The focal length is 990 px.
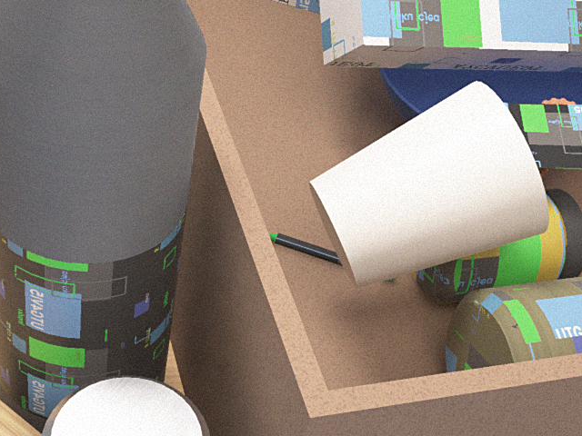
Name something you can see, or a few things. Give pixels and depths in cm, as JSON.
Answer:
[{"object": "card", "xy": [569, 135], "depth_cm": 59.9}, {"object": "cup", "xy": [433, 191], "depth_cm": 49.7}]

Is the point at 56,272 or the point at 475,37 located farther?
the point at 475,37

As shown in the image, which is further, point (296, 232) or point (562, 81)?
point (562, 81)

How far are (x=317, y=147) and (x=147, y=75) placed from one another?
0.37 metres

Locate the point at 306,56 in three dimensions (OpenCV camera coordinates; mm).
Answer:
(12, -129, 790)

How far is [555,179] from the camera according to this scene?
0.73 m

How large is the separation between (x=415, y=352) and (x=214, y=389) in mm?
159

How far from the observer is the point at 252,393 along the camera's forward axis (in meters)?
0.41

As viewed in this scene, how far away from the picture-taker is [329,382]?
0.56m

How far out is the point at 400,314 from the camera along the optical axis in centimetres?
61.0

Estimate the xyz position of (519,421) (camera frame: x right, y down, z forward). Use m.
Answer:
(0.089, 0.080, 0.390)

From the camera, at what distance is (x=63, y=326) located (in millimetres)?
422

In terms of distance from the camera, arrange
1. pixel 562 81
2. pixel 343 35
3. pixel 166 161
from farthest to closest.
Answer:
pixel 562 81 > pixel 343 35 > pixel 166 161

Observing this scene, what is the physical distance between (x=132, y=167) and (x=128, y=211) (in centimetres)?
2.3

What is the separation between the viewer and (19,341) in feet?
1.44

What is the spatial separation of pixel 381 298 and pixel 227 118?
0.619 feet

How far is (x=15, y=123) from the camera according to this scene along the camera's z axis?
1.152 feet

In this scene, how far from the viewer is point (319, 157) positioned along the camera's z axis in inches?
27.70
